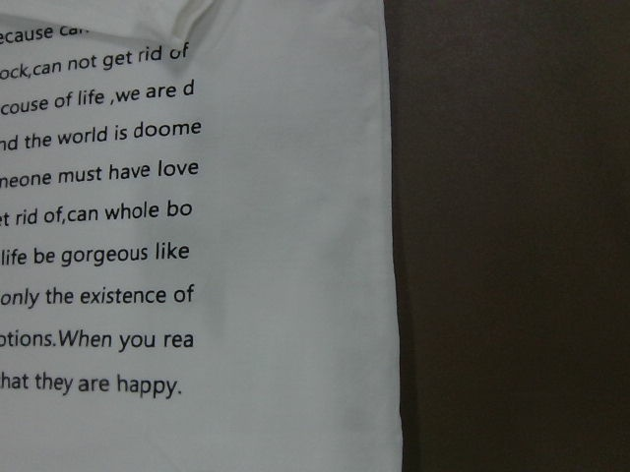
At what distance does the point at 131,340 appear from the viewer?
235 mm

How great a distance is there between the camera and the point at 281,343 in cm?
22.5

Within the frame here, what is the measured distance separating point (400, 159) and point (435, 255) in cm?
5.0

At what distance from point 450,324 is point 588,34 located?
15.5 centimetres

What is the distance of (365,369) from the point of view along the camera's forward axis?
0.215 m

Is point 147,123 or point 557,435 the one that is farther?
point 147,123

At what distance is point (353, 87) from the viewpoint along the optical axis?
0.766 ft

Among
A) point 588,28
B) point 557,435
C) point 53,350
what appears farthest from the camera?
point 53,350

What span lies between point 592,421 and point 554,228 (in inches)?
3.37

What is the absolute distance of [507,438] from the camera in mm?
201

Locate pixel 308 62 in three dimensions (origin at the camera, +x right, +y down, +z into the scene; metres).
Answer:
(-0.004, -0.091, 0.240)

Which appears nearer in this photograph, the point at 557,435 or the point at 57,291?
the point at 557,435

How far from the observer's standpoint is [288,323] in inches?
8.87

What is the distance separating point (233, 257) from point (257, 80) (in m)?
0.095

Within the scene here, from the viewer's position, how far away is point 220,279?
0.233m

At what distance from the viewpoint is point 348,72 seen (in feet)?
0.771

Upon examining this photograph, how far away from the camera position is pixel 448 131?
224mm

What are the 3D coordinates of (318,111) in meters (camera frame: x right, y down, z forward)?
(0.001, -0.064, 0.235)

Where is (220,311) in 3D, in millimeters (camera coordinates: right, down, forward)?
(-49, 39, 231)

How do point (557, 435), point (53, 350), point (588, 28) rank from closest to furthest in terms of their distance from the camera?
point (557, 435) → point (588, 28) → point (53, 350)

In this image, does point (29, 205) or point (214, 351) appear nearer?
point (214, 351)

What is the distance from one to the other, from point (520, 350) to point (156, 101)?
22.5 centimetres
